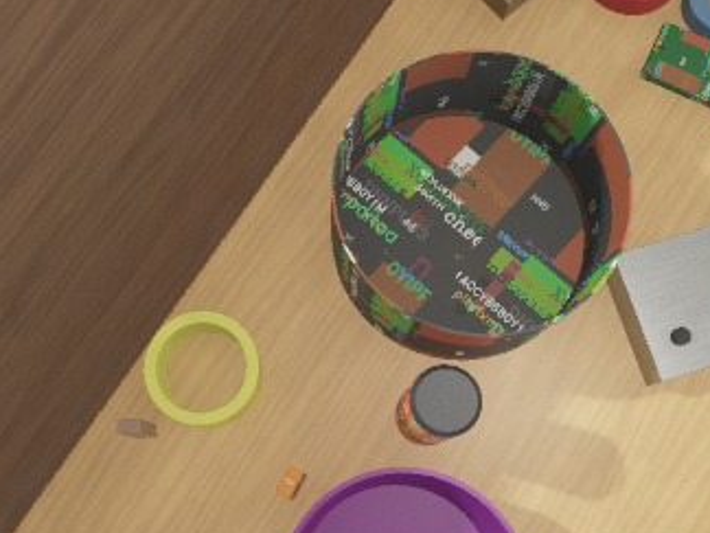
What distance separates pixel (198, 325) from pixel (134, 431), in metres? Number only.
0.106
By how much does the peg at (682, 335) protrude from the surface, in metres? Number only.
0.007
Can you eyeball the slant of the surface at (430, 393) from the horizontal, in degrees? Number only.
1
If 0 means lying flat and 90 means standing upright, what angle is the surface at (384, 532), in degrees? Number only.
0
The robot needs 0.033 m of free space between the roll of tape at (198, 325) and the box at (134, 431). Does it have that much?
no
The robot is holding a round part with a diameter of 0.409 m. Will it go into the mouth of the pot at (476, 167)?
no
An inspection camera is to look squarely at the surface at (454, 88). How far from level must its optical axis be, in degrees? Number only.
0
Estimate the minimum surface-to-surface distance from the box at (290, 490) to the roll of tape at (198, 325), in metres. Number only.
0.061
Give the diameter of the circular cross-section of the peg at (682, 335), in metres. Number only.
0.015
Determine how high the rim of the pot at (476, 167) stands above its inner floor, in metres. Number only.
0.115
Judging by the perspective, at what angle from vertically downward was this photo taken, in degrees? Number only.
15
